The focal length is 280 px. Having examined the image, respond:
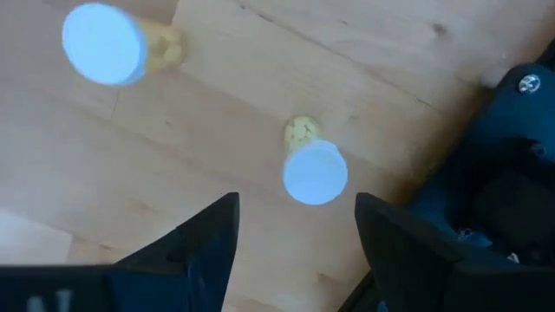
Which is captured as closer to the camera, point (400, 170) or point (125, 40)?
point (125, 40)

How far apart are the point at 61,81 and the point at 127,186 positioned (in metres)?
0.07

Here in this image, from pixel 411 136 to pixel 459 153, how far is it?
0.03 m

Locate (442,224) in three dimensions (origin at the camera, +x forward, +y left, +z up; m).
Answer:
(0.166, -0.099, -0.041)

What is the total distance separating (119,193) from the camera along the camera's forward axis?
191 millimetres

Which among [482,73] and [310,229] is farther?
[310,229]

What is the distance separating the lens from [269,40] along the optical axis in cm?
15.4

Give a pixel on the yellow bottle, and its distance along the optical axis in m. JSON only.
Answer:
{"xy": [314, 172], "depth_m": 0.113}

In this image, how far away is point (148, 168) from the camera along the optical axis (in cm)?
18.4

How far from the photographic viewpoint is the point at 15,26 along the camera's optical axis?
0.15 meters

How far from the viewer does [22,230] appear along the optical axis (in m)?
0.20

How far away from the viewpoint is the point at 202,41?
15.5 centimetres

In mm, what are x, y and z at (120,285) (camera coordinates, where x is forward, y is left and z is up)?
(36, 20, -17)

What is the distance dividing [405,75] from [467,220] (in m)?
0.09

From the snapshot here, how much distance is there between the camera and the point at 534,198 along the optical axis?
0.417 feet

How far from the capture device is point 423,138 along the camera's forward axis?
0.17 m

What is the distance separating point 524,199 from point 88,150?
243 mm

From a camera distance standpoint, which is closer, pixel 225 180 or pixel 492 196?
pixel 492 196
